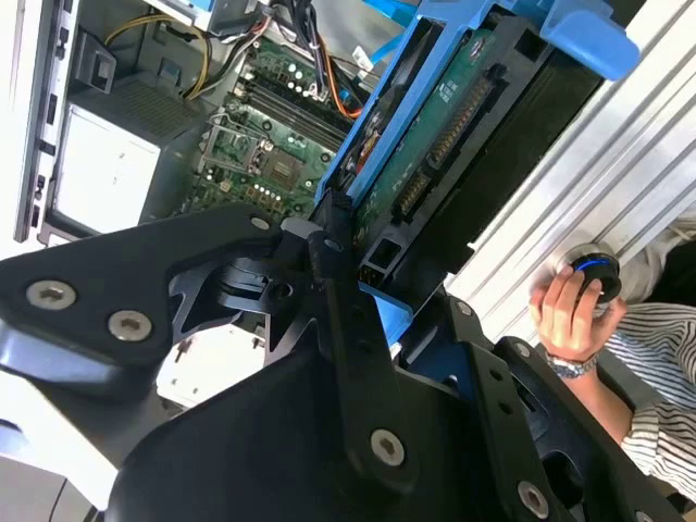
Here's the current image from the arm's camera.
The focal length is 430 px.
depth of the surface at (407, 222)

11.8 centimeters

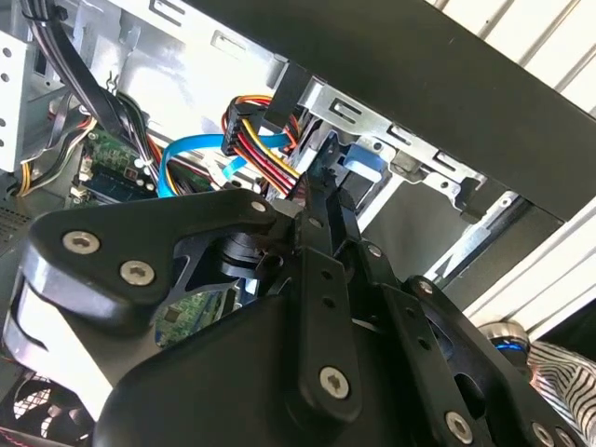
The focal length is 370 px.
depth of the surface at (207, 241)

9.8 centimeters

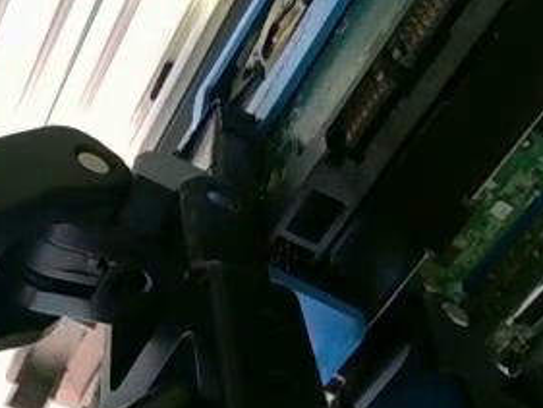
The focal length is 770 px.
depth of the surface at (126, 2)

52.6 centimeters

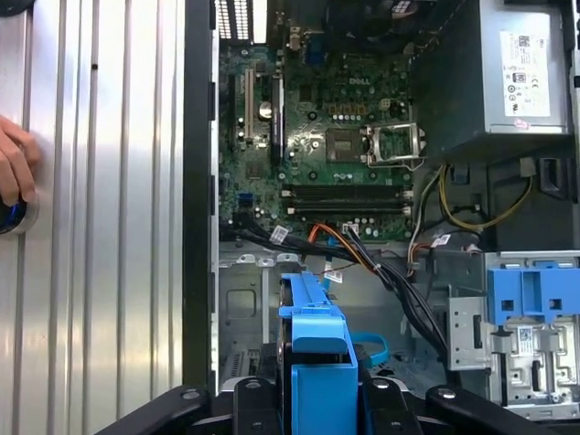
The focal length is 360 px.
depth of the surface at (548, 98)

32.5 centimeters

